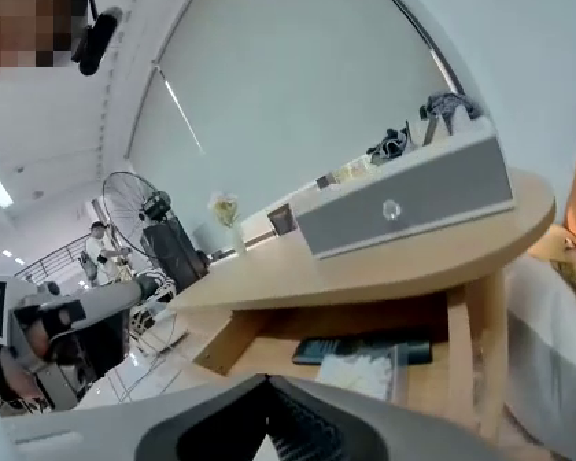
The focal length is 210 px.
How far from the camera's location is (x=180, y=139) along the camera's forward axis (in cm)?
184.2

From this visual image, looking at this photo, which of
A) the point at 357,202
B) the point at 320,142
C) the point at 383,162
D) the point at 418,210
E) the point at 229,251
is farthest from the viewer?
the point at 229,251

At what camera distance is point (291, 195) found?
1.452 m

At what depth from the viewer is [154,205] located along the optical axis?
132.4 cm

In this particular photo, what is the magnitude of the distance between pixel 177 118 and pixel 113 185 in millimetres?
2307

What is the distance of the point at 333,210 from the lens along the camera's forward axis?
0.769 feet

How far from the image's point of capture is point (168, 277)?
1580 mm

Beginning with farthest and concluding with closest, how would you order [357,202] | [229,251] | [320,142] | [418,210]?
[229,251]
[320,142]
[357,202]
[418,210]

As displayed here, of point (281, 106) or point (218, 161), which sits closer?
point (281, 106)

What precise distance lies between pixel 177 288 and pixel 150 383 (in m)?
0.862

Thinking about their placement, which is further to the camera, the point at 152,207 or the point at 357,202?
the point at 152,207

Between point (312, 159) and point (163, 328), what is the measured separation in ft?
5.898

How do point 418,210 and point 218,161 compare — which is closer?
point 418,210

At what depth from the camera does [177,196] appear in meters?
2.237

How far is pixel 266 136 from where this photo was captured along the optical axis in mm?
1377

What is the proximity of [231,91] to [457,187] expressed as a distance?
1643 mm

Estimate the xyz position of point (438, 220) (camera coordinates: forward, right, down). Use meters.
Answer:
(0.179, 0.143, -0.015)

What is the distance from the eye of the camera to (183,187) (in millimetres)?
2111

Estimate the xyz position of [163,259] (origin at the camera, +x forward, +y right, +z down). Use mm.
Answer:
(1573, -1049, 218)

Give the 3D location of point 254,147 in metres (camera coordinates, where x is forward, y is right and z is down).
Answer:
(1.462, -0.231, -0.596)

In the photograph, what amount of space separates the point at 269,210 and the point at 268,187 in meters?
0.174

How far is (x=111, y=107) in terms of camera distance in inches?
73.89

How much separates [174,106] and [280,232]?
5.222ft
